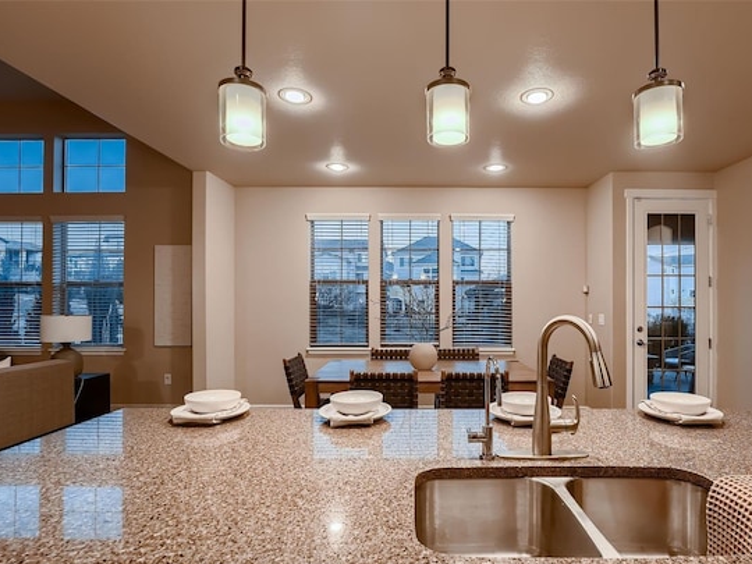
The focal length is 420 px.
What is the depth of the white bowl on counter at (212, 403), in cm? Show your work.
Edges: (184, 403), (241, 398)
True size: about 21.0 cm
Size in the image = sqrt((241 - 184)^2 + (403 - 398)^2) = 57 px
Depth = focal length * true size / size in the image = 420 * 21.0 / 57 = 154.7 cm
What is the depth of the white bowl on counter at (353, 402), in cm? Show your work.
Edges: (329, 402), (382, 402)
True size: about 19.2 cm
Size in the image = 382 - 329 = 53 px
Depth = focal length * true size / size in the image = 420 * 19.2 / 53 = 152.2 cm
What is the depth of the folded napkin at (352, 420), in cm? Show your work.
Edges: (328, 419), (376, 420)
True size: about 16.9 cm
Size in the image = sqrt((376 - 328)^2 + (420 - 419)^2) = 48 px
Depth = focal length * true size / size in the image = 420 * 16.9 / 48 = 147.9 cm
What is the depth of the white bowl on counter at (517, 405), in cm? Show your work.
Edges: (499, 404), (535, 404)
True size: about 13.3 cm
Size in the image = 535 - 499 = 36 px
Depth = focal length * true size / size in the image = 420 * 13.3 / 36 = 155.2 cm
